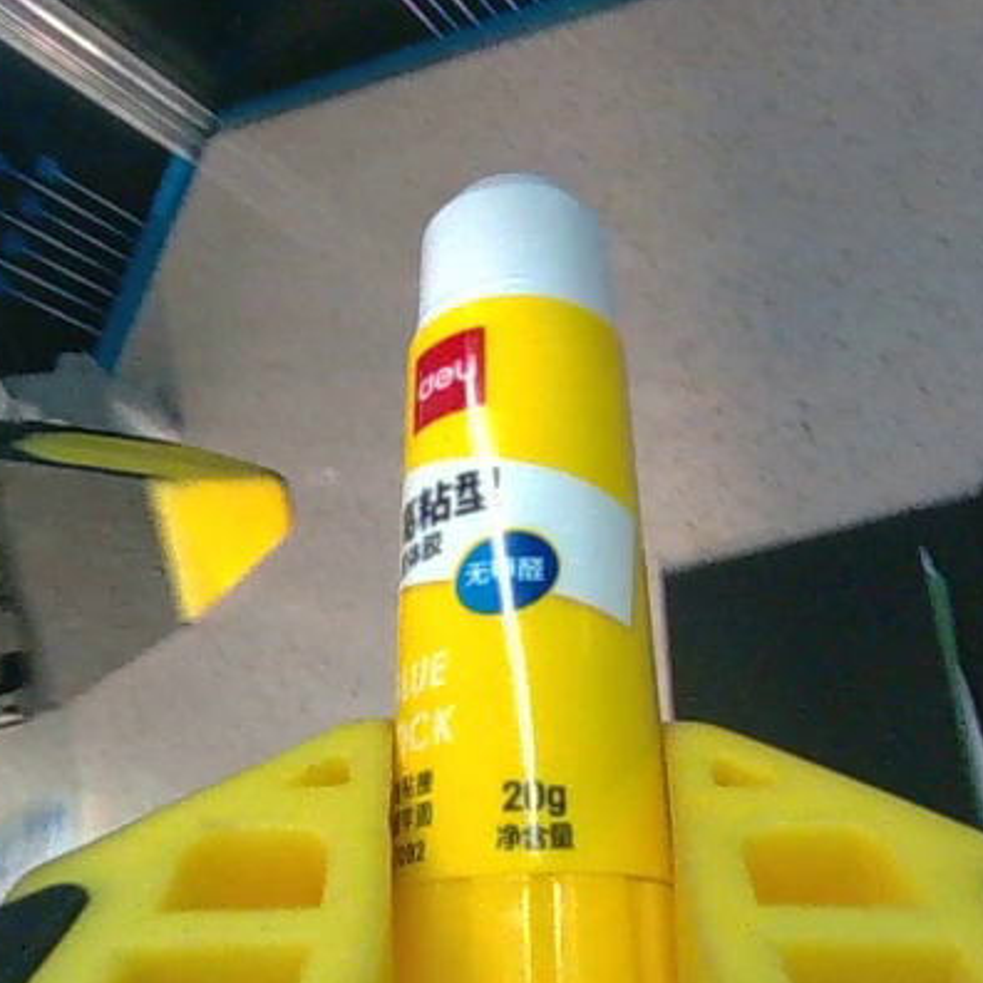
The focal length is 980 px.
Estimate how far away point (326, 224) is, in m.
0.679
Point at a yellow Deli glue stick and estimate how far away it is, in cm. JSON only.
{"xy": [532, 855], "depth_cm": 7.2}
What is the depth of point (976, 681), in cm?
31.4
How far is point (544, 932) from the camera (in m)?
0.070
